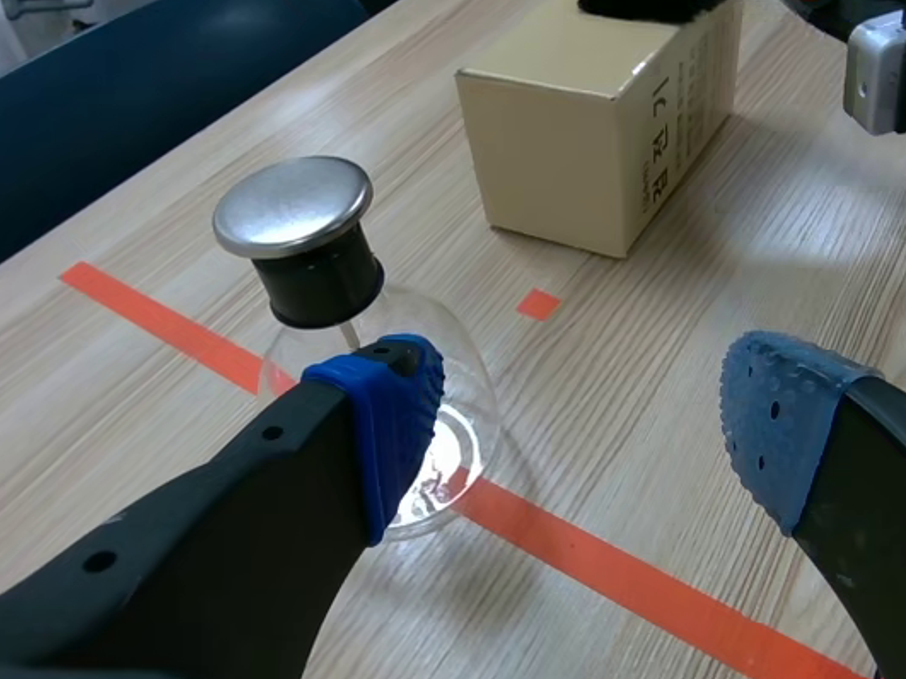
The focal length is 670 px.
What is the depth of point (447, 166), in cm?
47.5
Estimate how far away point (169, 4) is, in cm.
59.6
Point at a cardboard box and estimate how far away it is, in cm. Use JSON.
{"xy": [589, 113], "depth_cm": 32.5}
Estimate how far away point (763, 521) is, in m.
0.271
